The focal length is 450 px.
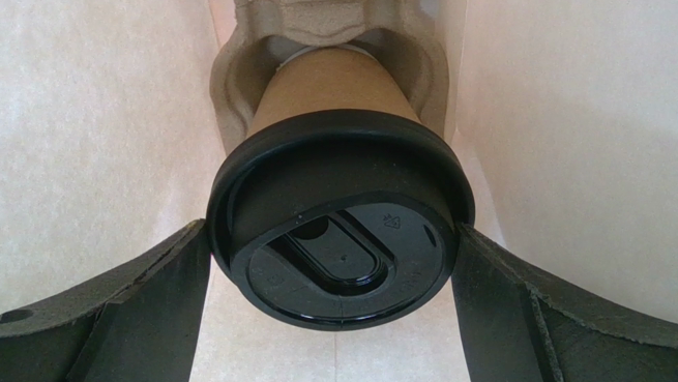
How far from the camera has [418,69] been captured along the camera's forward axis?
20.8cm

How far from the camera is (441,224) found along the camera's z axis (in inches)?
4.95

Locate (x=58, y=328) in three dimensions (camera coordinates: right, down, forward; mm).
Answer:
(-42, 20, 66)

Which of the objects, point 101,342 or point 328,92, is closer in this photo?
point 101,342

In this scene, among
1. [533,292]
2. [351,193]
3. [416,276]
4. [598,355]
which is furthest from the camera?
[416,276]

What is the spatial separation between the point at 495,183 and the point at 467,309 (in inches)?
5.72

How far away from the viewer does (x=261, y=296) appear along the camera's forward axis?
5.48 inches

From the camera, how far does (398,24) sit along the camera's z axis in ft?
0.624

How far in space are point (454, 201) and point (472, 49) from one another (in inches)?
4.22

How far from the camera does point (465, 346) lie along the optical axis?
0.433ft

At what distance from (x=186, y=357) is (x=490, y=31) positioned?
182mm

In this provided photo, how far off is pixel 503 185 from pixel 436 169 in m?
0.143

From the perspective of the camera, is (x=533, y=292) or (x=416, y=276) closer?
(x=533, y=292)

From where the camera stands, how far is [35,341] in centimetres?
6.0

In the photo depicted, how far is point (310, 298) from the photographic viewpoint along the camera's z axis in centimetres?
14.2

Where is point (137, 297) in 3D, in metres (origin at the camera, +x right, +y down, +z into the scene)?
(-0.041, 0.022, 0.090)

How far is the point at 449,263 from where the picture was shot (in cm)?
13.6
